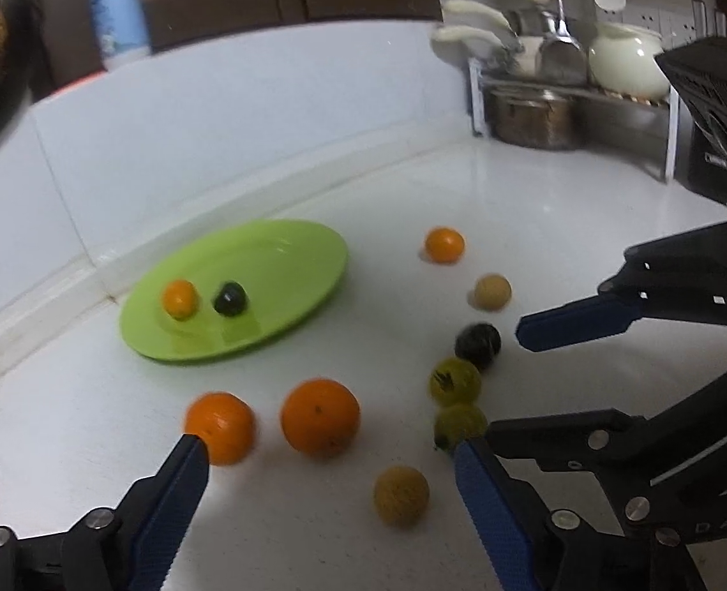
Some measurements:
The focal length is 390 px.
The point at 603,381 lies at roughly 21.0 cm from the camera.
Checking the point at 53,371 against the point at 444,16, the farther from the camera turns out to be the point at 444,16.
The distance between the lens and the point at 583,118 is 60.4 cm.
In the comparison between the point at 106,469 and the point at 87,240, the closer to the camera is the point at 106,469.
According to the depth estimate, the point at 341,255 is 33.8 cm from the camera.
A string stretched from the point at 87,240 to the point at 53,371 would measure 15.1 cm.
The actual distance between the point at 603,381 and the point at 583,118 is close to 61.5 cm.
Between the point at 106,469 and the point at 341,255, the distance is 25.0 cm.
